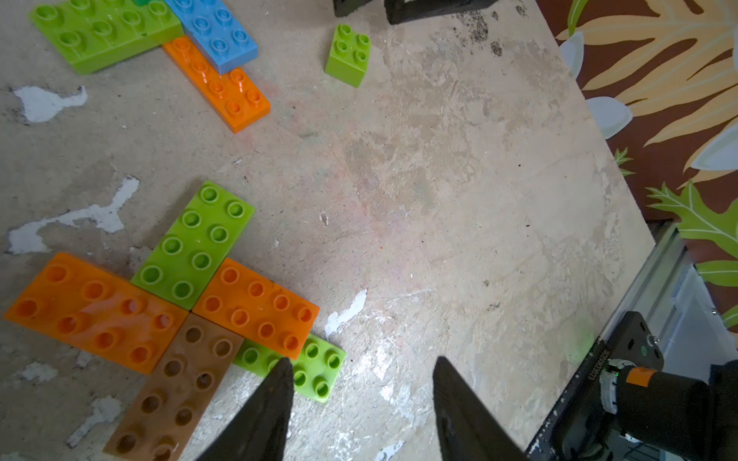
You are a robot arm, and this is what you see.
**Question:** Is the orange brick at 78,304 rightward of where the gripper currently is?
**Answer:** no

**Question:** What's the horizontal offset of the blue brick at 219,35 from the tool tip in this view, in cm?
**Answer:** Approximately 9.7cm to the left.

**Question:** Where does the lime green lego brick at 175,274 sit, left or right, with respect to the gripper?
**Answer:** Left, that's it.

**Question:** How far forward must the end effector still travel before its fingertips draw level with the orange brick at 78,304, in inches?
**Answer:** 1.3in or so.

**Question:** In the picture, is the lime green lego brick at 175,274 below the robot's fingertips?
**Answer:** No.

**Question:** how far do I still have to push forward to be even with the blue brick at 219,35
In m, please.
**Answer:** 0.145m ahead.

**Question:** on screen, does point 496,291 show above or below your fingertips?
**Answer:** Point 496,291 appears above the fingertips in the image.

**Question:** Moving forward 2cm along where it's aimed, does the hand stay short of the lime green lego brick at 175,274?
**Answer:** yes

